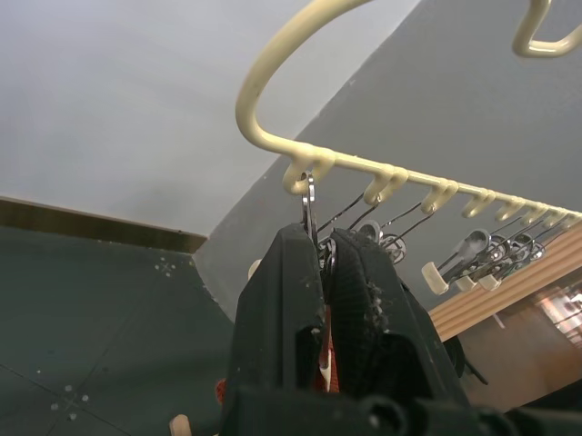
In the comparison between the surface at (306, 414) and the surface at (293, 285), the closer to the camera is the surface at (306, 414).
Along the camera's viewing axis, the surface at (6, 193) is 76.1 cm out.
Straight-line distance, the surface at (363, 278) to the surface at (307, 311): 1.5 cm.
